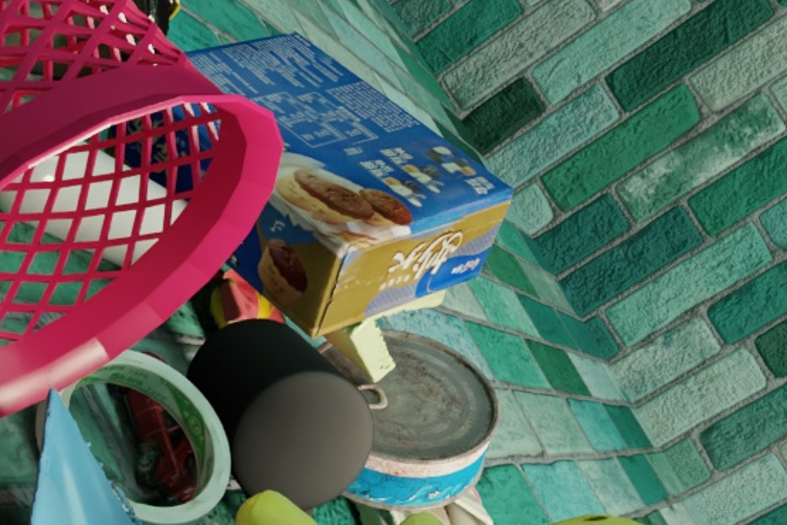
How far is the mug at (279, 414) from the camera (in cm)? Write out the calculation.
Opposite edges: (244, 320), (328, 502)
Physical span ≈ 10.8 cm
Span in the image = √((328 - 244)² + (502 - 320)²) = 200 px
Focal length ≈ 1300 px
Depth = focal length × physical span / span in the image = 1300 × 10.8 / 200 = 70.2 cm
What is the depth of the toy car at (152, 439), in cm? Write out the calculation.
Opposite edges: (142, 393), (166, 505)
Physical span ≈ 5.8 cm
Span in the image = √((166 - 142)² + (505 - 393)²) = 115 px
Depth = focal length × physical span / span in the image = 1300 × 5.8 / 115 = 65.6 cm
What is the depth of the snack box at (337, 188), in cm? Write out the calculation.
Opposite edges: (187, 54), (484, 265)
Physical span ≈ 22.4 cm
Span in the image = √((484 - 187)² + (265 - 54)²) = 364 px
Depth = focal length × physical span / span in the image = 1300 × 22.4 / 364 = 80.0 cm
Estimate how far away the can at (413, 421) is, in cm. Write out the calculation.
Opposite edges: (444, 344), (402, 513)
Physical span ≈ 11.3 cm
Span in the image = √((444 - 402)² + (513 - 344)²) = 174 px
Depth = focal length × physical span / span in the image = 1300 × 11.3 / 174 = 84.4 cm
